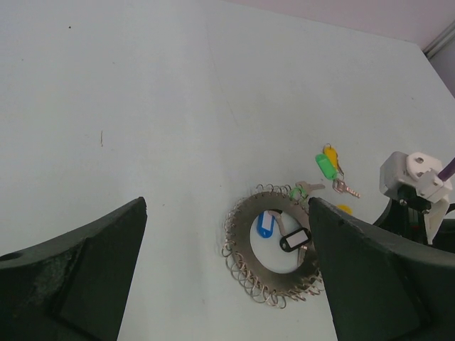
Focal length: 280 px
From the viewpoint of someone looking back toward the camera, is the blue tag at pixel (x=266, y=220) left of the metal key at pixel (x=340, y=187)?
A: no
B: yes
A
Relative to the metal key at pixel (x=340, y=187), is steering to the right a move away from or toward it?
A: toward
B: away from
A
